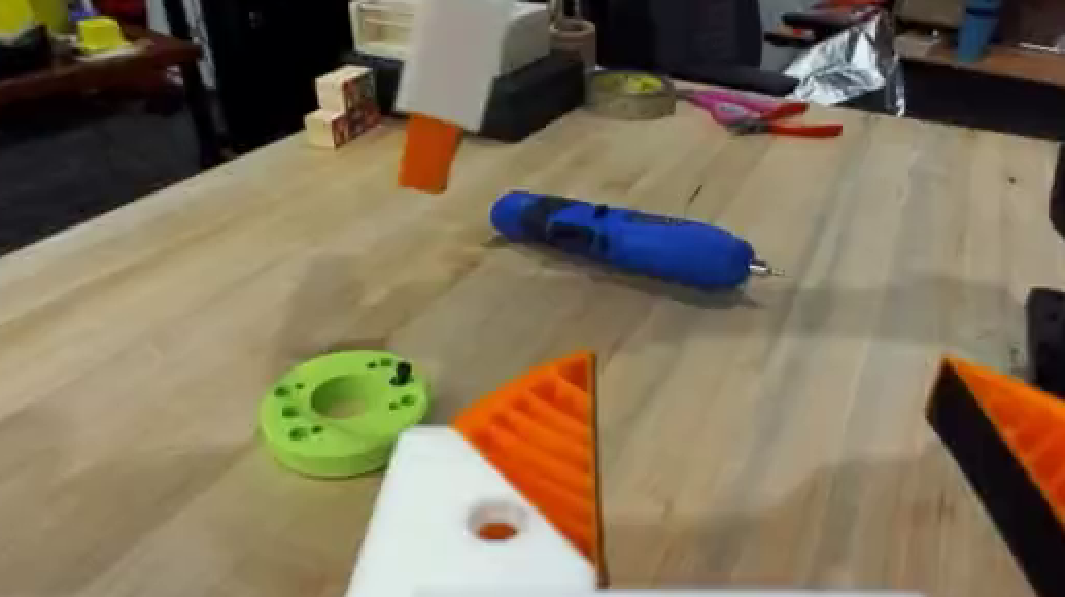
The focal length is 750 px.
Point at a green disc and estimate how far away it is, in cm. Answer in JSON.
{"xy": [336, 410], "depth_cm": 42.0}
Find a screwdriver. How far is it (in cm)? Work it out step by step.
Pixel: (680, 252)
Opposite edges: (493, 209), (779, 273)
Apparent span = sqrt((779 - 493)^2 + (273 - 209)^2) = 293 px
Physical span: about 22.5 cm
Distance = focal length * physical span / apparent span = 750 * 22.5 / 293 = 57.6 cm
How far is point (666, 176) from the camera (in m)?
0.725
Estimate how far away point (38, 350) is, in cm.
46.2
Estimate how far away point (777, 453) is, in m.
0.410
